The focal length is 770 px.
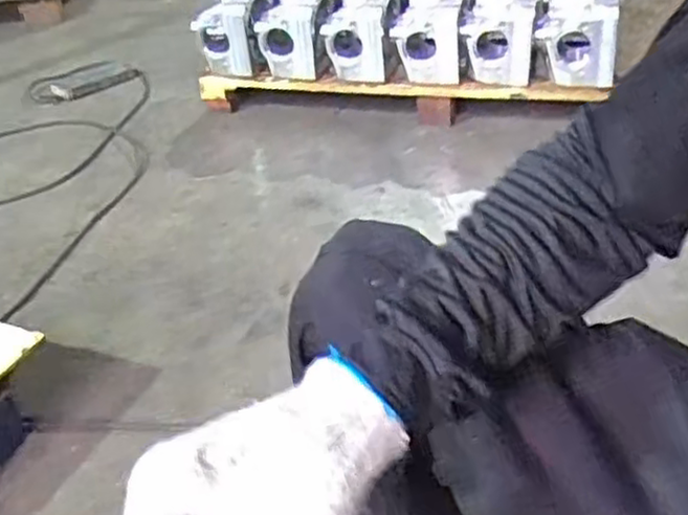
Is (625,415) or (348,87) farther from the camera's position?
(348,87)

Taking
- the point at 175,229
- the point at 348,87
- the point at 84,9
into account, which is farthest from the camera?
the point at 84,9

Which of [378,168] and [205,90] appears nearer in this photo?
[378,168]

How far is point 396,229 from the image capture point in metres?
0.545

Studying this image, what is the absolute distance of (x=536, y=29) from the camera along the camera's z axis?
161.9cm

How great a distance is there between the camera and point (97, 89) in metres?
2.130

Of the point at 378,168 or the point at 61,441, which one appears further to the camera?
the point at 378,168

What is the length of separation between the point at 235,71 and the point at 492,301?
1.617m

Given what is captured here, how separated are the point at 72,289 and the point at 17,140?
28.17 inches

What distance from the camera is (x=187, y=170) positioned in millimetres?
1697

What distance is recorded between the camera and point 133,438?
109.7 cm

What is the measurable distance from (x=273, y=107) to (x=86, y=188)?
0.483 m

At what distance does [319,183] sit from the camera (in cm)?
162.7

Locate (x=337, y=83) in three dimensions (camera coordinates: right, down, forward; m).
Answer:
(-0.014, -0.410, 1.803)

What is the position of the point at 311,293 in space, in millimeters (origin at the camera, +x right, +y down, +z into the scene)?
(-22, 24, 530)

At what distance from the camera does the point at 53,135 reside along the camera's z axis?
199.0 centimetres

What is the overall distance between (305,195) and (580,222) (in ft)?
4.047

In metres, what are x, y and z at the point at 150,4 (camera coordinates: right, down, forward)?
(-0.679, -0.888, 2.709)

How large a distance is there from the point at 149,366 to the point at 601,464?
864 mm

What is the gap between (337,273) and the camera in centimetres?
53.0

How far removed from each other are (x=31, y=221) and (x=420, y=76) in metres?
0.899

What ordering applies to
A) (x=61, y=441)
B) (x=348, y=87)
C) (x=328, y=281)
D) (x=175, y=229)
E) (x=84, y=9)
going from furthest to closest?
1. (x=84, y=9)
2. (x=348, y=87)
3. (x=175, y=229)
4. (x=61, y=441)
5. (x=328, y=281)

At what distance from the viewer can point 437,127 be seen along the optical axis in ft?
5.874
